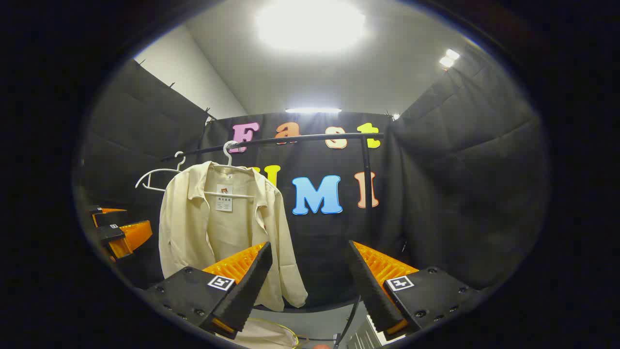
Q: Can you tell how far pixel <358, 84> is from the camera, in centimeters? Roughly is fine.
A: about 214 centimeters
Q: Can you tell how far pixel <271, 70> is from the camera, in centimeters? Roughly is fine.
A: about 186 centimeters
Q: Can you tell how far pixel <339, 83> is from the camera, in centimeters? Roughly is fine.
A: about 220 centimeters
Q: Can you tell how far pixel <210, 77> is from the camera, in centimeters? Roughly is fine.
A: about 158 centimeters
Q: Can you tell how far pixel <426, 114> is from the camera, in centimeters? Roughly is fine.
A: about 70 centimeters
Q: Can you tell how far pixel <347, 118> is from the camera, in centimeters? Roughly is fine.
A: about 125 centimeters
